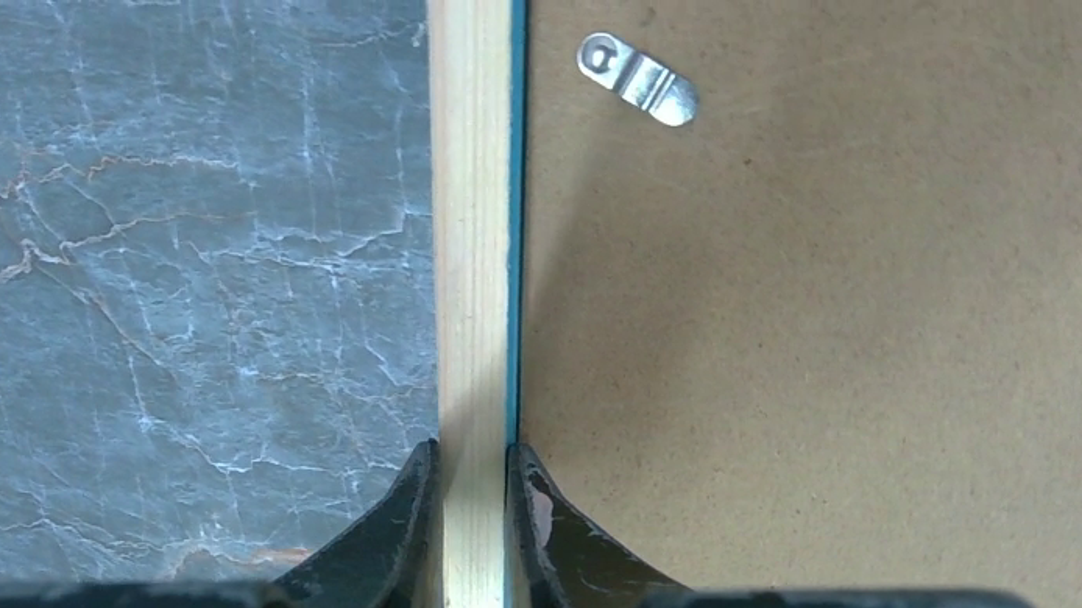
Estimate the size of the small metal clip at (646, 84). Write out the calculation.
Actual span ≈ 2.5 cm
Endpoints: (581, 44), (694, 113)
Span in pixels = √((694 - 581)² + (113 - 44)²) = 132 px
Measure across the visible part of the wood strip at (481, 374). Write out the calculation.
Actual span ≈ 1.6 cm
Endpoints: (438, 374), (507, 374)
Span in pixels = 507 - 438 = 69 px
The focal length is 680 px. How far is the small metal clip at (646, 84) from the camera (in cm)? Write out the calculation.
Distance = focal length · actual span / span in pixels = 680 · 2.5 / 132 = 12.9 cm
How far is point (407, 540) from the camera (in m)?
0.092
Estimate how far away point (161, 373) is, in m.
0.180
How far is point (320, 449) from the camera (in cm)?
17.7
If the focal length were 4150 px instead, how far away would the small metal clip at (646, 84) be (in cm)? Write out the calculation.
Distance = focal length · actual span / span in pixels = 4150 · 2.5 / 132 = 78.6 cm
